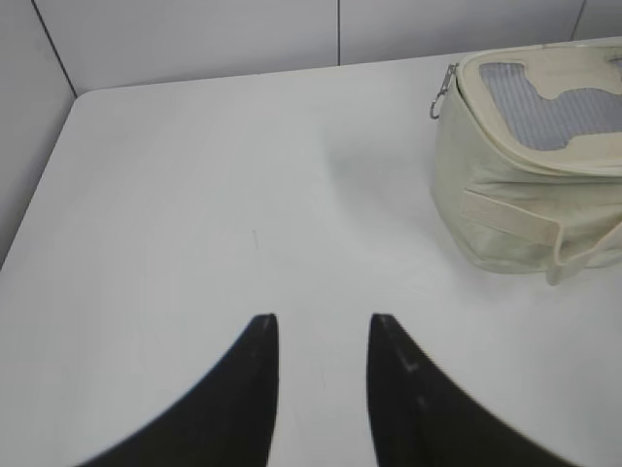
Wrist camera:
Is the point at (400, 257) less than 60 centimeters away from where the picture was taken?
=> yes
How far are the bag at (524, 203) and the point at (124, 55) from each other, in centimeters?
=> 58.7 centimeters
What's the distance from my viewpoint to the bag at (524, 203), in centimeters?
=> 36.4 centimeters
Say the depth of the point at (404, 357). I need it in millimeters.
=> 94 millimeters
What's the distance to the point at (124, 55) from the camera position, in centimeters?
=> 69.6 centimeters
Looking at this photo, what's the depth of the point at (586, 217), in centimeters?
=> 36.1 centimeters
